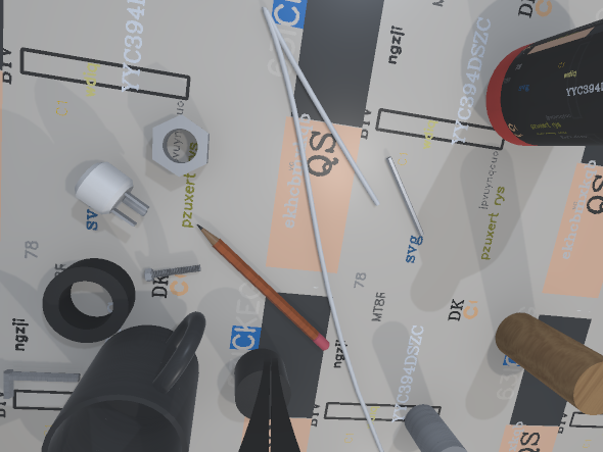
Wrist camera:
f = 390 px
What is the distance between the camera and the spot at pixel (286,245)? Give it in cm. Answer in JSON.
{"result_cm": 27.0}

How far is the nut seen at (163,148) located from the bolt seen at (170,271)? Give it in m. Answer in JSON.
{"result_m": 0.082}

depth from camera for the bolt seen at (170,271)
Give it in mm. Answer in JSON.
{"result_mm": 253}

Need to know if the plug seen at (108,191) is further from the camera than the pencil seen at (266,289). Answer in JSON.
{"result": false}

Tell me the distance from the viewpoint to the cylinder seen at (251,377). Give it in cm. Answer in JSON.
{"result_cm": 25.4}

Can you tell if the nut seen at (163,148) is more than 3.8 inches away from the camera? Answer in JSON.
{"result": true}

